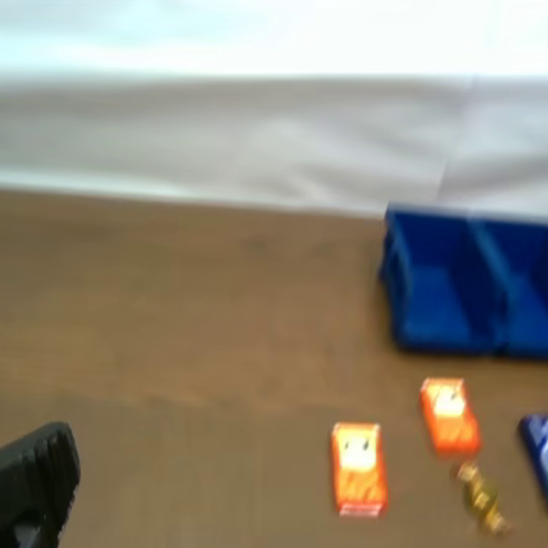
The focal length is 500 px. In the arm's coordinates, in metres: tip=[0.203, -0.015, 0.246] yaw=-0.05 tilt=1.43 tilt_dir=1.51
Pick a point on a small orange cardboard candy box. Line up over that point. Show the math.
Small orange cardboard candy box: pixel (361, 493)
Going straight down, the gripper lands: below the image
Gap right in the image ≈ 0.059 m
Gap up in the image ≈ 0.147 m
Image right, in the arm's axes = (cos(yaw), sin(yaw)) = (cos(-0.05), sin(-0.05)) = (0.999, -0.050)
Image up, in the arm's axes = (-sin(yaw), cos(yaw)) = (0.050, 0.999)
Move = gap right · image right + gap up · image up = 0.059 · (0.999, -0.050) + 0.147 · (0.050, 0.999) = (0.066, 0.144) m
New position = tip + move = (0.203, -0.015) + (0.066, 0.144) = (0.269, 0.129) m
Distance to move = √(0.066² + 0.144²) = 0.158 m
Lined up before the move (within 0.02 m)? 0.158 ≥ 0.02, so no
